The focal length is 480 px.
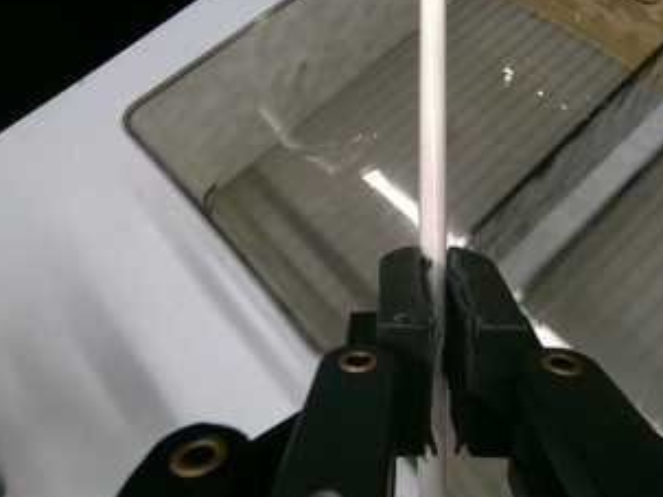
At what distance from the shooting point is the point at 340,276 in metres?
0.253

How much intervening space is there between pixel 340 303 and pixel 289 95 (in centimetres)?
12.7

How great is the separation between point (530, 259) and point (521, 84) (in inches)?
4.51

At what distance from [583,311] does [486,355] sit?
0.174 m

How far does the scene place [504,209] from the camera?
0.171m

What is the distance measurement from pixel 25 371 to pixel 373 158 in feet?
0.736

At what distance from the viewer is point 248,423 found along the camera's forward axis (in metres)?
0.235

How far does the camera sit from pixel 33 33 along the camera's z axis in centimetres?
38.0

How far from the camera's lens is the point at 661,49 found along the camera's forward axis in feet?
0.598

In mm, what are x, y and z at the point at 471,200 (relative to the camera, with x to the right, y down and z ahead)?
(77, -26, 254)

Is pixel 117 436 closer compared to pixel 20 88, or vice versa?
pixel 117 436

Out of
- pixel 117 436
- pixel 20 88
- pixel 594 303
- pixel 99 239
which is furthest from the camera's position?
pixel 20 88

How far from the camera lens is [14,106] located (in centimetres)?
37.1

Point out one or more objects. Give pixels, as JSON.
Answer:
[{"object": "chopstick", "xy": [429, 128]}]

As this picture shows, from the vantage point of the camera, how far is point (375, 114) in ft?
0.952

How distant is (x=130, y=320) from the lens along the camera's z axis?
0.273 m

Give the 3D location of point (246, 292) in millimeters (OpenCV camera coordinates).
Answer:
(-45, 24, 263)

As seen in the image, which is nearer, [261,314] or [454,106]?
[261,314]
